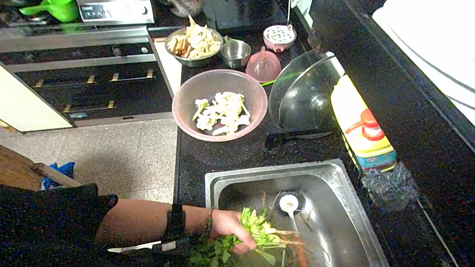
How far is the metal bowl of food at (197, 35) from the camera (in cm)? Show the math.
Edges: (184, 28), (215, 54)
Actual size ≈ 18.7 cm
Size in the image = √((215 − 184)² + (54 − 28)²) = 40 px
Focal length ≈ 200 px
Depth = focal length × actual size ÷ size in the image = 200 × 18.7 ÷ 40 = 93.5 cm
